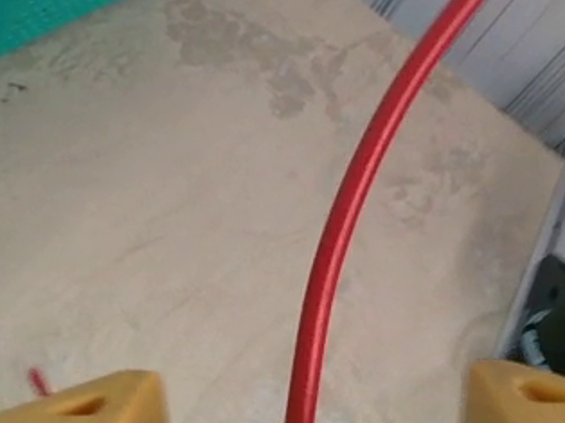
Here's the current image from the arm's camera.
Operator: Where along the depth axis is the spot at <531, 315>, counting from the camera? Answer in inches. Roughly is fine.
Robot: 22 inches
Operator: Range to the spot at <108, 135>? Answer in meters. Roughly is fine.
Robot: 0.48 meters
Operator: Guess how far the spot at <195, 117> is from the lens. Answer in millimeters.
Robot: 523 millimeters
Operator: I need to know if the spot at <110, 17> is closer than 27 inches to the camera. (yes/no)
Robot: yes
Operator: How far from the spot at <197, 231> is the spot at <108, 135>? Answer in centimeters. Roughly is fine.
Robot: 9 centimeters
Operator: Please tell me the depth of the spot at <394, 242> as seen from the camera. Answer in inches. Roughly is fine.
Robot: 21 inches
